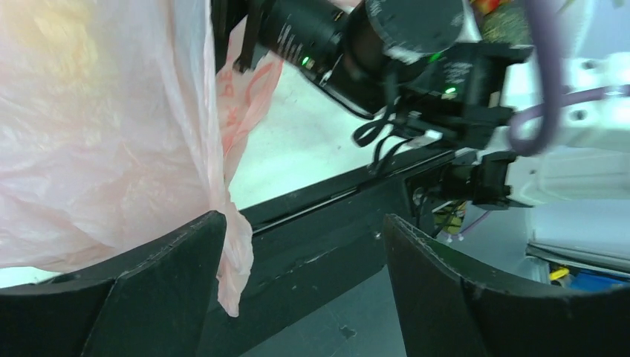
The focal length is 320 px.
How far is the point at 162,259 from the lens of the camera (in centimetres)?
9.1

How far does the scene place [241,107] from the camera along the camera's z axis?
360mm

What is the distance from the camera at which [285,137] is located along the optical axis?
1.366 ft

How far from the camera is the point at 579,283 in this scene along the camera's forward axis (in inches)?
33.41

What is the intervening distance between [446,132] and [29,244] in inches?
14.00

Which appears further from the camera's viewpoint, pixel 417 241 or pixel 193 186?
pixel 193 186

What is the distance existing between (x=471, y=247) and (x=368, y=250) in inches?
10.64

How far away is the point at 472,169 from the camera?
51.8cm

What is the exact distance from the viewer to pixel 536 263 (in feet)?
2.565

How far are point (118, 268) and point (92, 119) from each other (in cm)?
27.8

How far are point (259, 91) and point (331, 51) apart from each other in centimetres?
16.8

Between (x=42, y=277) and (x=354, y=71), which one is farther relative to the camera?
(x=42, y=277)

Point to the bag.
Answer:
(226,268)

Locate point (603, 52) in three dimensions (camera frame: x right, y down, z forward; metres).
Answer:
(0.528, -0.236, 0.578)

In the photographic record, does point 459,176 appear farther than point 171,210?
Yes

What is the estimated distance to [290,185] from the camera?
424mm

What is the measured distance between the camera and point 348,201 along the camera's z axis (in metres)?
0.473

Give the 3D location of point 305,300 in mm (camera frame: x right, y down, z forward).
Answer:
(-10, 161, 438)
